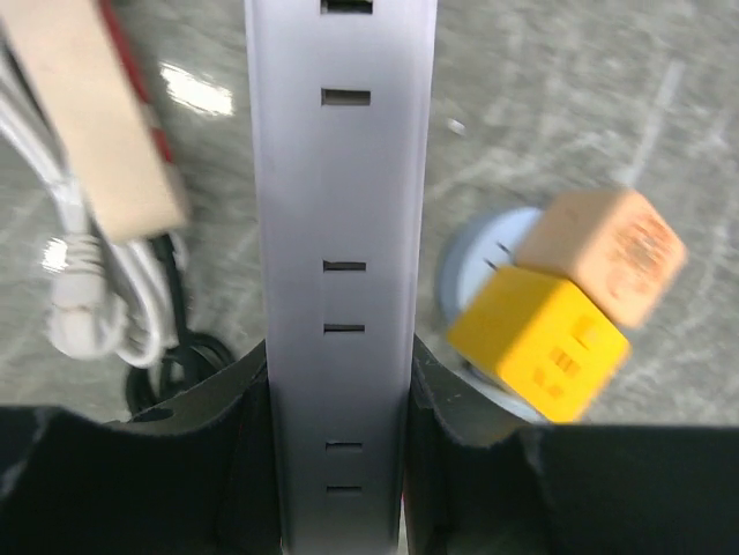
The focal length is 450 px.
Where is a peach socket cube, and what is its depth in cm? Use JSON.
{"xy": [598, 237], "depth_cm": 22.1}
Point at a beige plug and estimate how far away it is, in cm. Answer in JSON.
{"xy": [67, 43], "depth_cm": 15.2}
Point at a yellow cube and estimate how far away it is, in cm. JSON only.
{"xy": [529, 330], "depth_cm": 21.7}
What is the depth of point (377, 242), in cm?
8.7
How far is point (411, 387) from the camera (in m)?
0.10
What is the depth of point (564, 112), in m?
0.29
